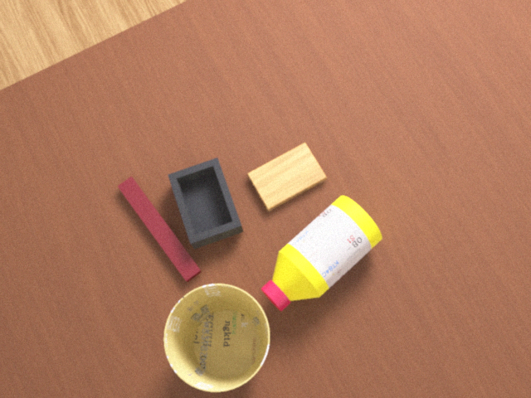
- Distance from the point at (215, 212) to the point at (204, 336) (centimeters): 12.9cm
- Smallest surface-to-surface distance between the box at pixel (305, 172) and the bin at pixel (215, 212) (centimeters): 2.4cm
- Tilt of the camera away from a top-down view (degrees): 16°
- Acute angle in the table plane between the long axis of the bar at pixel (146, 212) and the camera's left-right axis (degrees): 53°
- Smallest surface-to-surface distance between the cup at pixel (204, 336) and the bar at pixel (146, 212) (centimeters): 3.9cm
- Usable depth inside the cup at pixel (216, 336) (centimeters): 9.6cm
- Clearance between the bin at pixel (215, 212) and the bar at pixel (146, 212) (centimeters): 0.8cm
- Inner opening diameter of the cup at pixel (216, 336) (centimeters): 9.0cm
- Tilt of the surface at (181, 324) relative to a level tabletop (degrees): 83°
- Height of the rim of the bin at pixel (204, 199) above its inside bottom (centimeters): 2.1cm
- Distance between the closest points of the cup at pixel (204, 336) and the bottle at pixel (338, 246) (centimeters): 1.9cm
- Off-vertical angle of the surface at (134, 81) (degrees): 90°
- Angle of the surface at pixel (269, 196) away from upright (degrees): 90°
